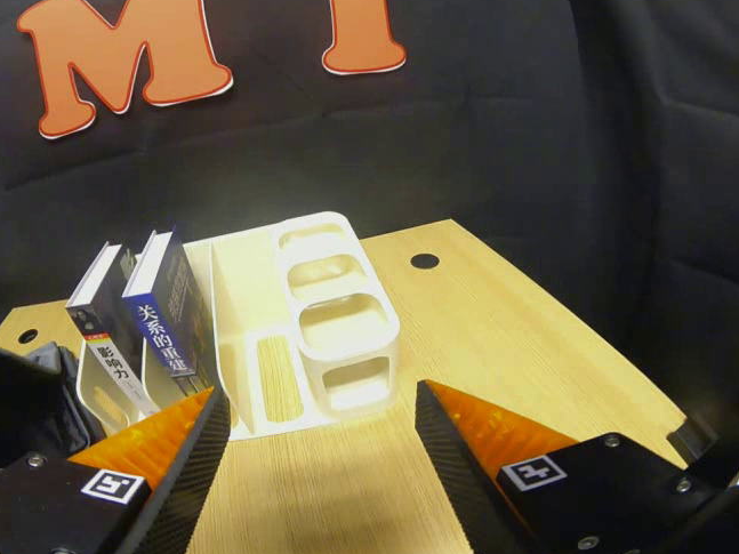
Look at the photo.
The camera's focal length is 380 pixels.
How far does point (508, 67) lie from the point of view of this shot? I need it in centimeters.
64
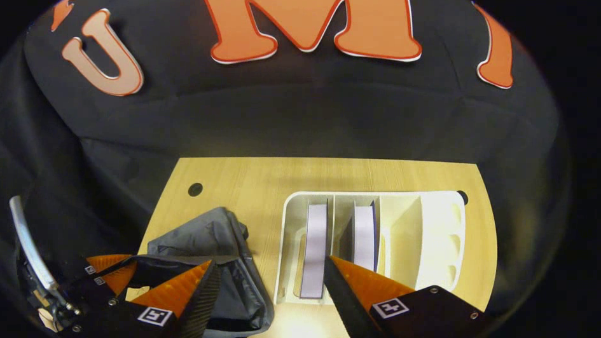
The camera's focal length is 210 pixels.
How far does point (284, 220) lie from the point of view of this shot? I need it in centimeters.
35
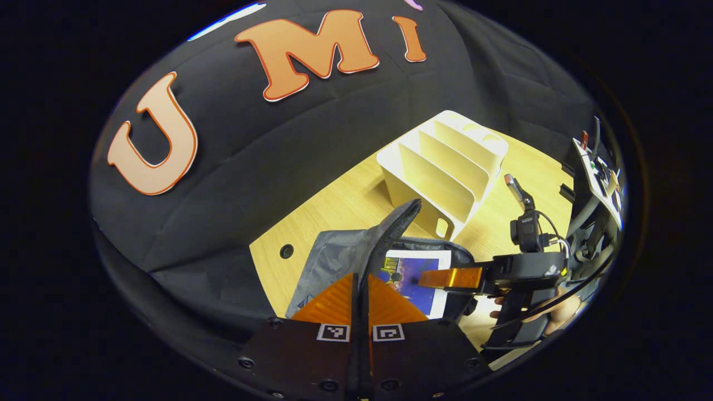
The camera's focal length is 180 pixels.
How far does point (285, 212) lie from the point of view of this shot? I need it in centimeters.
64
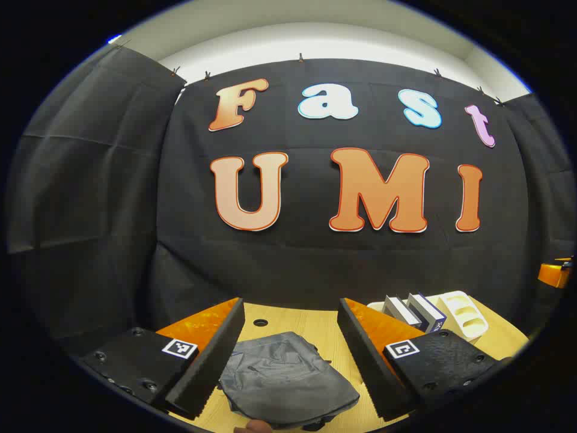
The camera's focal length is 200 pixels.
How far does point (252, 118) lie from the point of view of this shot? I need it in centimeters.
70
